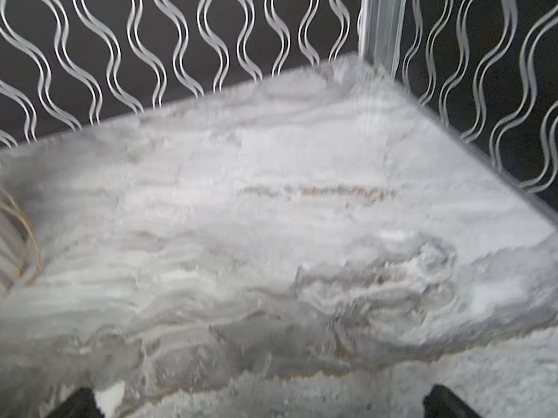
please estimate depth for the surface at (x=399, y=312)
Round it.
about 8 inches
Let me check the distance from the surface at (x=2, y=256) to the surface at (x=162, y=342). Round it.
about 5 inches
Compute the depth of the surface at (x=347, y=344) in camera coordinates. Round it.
about 7 inches
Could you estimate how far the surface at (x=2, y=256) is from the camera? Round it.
about 9 inches
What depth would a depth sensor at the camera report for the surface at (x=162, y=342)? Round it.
about 7 inches
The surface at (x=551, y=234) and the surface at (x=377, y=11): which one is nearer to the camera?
the surface at (x=551, y=234)
